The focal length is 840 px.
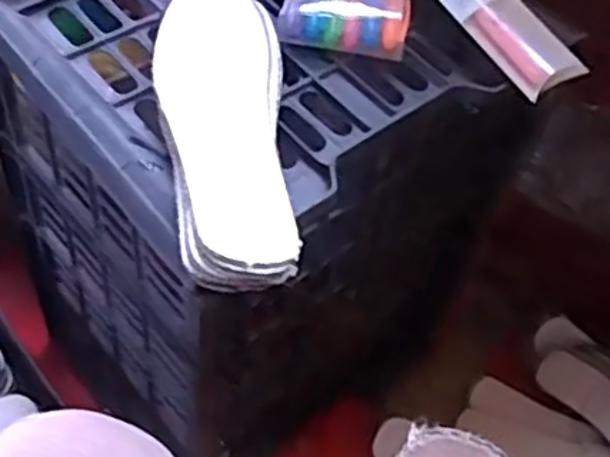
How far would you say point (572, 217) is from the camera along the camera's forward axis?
0.89 meters

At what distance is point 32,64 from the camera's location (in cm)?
51.7

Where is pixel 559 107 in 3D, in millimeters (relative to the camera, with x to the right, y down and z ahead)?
(234, -112, 791)

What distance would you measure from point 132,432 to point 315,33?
0.29 metres

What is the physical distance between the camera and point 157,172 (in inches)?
18.82

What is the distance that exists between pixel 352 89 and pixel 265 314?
16.7cm

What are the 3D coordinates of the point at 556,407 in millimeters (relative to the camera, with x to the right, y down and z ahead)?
(263, 188, 909)

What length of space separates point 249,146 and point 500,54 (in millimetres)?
188

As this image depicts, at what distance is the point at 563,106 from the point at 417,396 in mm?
351

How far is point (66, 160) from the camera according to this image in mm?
580

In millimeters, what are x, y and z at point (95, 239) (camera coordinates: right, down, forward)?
(-155, 8, 611)

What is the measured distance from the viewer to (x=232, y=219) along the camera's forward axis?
0.43 meters

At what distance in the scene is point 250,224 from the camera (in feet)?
1.43

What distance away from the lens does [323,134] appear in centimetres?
52.3

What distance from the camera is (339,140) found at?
52.1 centimetres

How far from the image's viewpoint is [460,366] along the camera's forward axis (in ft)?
3.10
